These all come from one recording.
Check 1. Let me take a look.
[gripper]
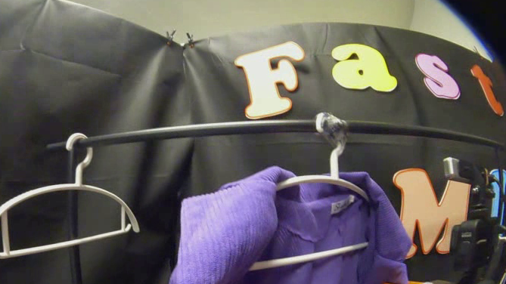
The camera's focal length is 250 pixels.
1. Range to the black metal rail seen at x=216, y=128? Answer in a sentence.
The camera's distance to the black metal rail seen at x=216, y=128 comes out to 31.3 centimetres.
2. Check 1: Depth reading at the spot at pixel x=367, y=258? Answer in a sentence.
The distance between the lens and the spot at pixel x=367, y=258 is 27.4 centimetres.
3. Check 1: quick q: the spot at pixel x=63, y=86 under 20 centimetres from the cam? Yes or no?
No
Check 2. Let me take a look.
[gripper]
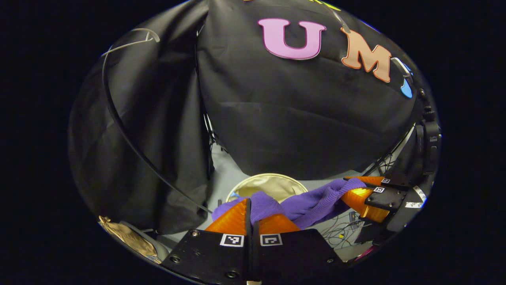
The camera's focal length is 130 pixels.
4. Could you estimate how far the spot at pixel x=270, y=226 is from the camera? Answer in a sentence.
The camera's distance to the spot at pixel x=270, y=226 comes out to 7.9 centimetres.
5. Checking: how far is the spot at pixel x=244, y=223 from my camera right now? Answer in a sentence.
The camera sees the spot at pixel x=244, y=223 at a depth of 8.4 centimetres.
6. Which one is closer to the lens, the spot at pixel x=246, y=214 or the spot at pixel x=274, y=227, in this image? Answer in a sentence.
Out of the spot at pixel x=246, y=214 and the spot at pixel x=274, y=227, closest to the camera is the spot at pixel x=274, y=227.
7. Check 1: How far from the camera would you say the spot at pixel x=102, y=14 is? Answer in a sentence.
The range from the camera to the spot at pixel x=102, y=14 is 77.5 centimetres.
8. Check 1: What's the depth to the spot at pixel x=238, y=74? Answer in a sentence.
The spot at pixel x=238, y=74 is at a depth of 107.9 centimetres.
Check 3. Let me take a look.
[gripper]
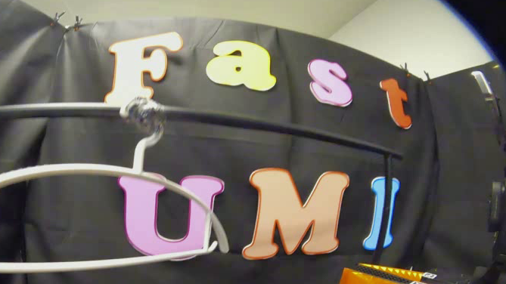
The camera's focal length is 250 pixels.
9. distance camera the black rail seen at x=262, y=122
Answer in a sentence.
Relative to the camera, the black rail seen at x=262, y=122 sits at a depth of 27.5 centimetres.
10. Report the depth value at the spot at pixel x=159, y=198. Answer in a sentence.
The camera's distance to the spot at pixel x=159, y=198 comes out to 63.0 centimetres.
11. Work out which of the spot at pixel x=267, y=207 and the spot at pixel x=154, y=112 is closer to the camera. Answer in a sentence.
Of the two, the spot at pixel x=267, y=207 and the spot at pixel x=154, y=112, the one nearest the camera is the spot at pixel x=154, y=112.
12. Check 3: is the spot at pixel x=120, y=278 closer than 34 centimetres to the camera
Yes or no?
No
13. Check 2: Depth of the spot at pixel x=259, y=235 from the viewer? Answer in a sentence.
From the lens, the spot at pixel x=259, y=235 is about 6.4 centimetres away.
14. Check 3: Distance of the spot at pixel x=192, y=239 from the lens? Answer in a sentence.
The spot at pixel x=192, y=239 lies at roughly 58.3 centimetres from the camera.
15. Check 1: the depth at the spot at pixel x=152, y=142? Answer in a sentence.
The spot at pixel x=152, y=142 sits 81.9 centimetres from the camera.
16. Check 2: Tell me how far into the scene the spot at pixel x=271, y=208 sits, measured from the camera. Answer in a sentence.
From where the picture was taken, the spot at pixel x=271, y=208 is about 10.5 centimetres away.
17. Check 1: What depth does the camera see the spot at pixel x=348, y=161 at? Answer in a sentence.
The distance from the camera to the spot at pixel x=348, y=161 is 71.9 centimetres.
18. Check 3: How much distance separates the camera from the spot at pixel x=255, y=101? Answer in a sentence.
From where the picture was taken, the spot at pixel x=255, y=101 is about 74.8 centimetres away.
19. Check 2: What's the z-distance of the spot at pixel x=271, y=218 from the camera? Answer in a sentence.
The camera's distance to the spot at pixel x=271, y=218 comes out to 9.2 centimetres.
